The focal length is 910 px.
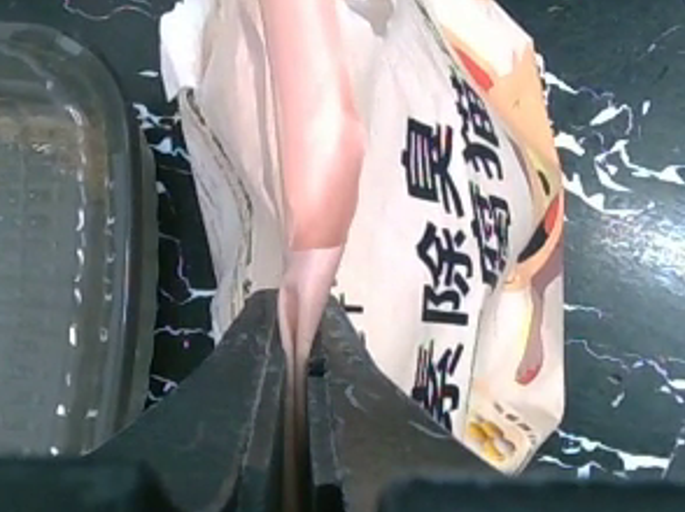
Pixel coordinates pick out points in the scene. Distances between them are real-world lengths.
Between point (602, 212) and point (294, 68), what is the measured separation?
11.06 inches

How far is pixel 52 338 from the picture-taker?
1.157ft

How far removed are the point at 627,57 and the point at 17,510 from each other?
394 mm

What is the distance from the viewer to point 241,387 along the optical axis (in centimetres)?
10.5

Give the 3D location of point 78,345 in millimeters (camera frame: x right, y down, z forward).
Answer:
(-103, 34, 350)

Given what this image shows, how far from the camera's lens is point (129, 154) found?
0.37 m

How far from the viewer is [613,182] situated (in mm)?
392

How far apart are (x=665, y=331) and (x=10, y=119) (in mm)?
284

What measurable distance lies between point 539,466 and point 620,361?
55mm

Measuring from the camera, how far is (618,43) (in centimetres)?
39.8

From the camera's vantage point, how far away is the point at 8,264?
36.4 centimetres

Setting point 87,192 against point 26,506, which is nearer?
point 26,506

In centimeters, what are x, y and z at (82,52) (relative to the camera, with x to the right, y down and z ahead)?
(-11.1, -8.7, 37.7)

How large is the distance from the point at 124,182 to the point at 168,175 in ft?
0.25

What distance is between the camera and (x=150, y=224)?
38.8 centimetres

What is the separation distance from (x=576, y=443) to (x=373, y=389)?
0.30m

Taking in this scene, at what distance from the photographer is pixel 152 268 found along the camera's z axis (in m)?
0.39

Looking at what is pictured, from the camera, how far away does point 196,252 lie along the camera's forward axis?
0.43 metres

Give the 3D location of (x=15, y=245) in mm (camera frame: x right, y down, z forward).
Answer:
(-133, -4, 364)
